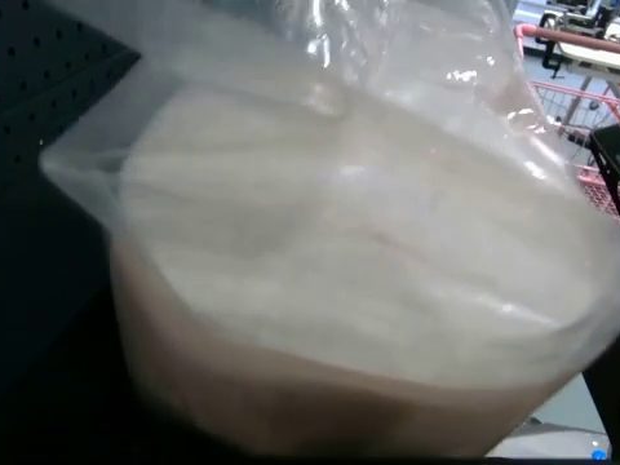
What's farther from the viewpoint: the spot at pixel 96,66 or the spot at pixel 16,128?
the spot at pixel 96,66
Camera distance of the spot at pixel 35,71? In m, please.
0.360m
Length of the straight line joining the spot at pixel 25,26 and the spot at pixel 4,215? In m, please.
0.147m
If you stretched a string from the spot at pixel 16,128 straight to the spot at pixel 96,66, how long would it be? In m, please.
0.107m
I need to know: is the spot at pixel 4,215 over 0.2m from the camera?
yep
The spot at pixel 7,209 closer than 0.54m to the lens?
yep
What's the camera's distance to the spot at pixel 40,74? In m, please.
0.366m
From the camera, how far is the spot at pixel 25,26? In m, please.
0.345m
